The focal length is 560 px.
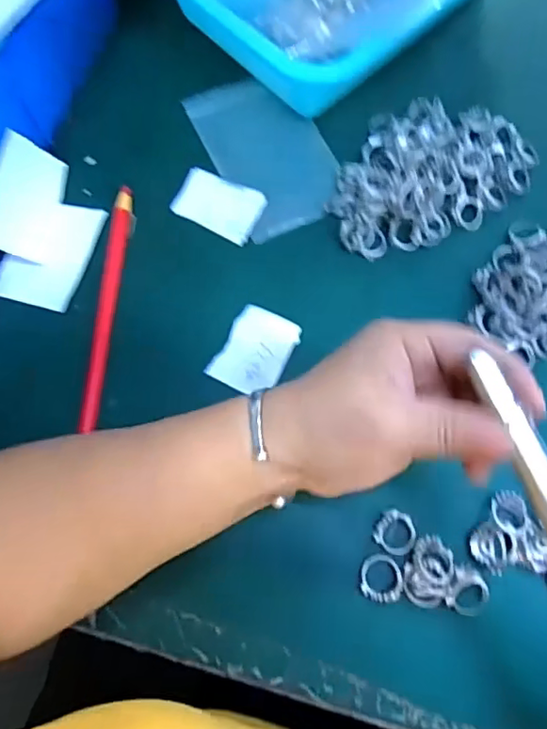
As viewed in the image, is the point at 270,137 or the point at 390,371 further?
the point at 270,137

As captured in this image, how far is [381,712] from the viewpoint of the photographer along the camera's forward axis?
0.300 meters

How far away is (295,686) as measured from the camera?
0.303 metres

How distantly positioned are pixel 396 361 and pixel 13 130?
274 millimetres

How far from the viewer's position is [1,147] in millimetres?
336

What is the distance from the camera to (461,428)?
23.2 centimetres

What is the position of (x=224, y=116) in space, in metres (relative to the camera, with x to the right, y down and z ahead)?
(-0.035, -0.180, 0.393)

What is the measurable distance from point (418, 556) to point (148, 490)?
151 millimetres

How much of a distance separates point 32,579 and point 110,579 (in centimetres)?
3.6

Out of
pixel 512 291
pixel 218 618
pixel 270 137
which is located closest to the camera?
pixel 218 618

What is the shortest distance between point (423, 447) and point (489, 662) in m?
0.146

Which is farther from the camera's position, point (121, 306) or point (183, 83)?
point (183, 83)

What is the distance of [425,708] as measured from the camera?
300mm

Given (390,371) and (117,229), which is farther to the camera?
(117,229)

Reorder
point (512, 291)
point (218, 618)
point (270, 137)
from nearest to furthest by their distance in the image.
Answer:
point (218, 618) < point (512, 291) < point (270, 137)

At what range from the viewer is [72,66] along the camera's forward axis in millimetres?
378

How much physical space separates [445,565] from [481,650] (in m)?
0.044

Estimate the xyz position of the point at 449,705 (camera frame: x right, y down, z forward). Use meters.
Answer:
(0.089, 0.171, 0.300)

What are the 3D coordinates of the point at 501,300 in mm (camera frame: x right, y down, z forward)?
(143, -41, 346)

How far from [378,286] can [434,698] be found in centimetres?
22.9

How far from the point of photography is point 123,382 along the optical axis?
1.139 ft

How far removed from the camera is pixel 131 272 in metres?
0.362

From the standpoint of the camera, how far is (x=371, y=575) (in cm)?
31.3
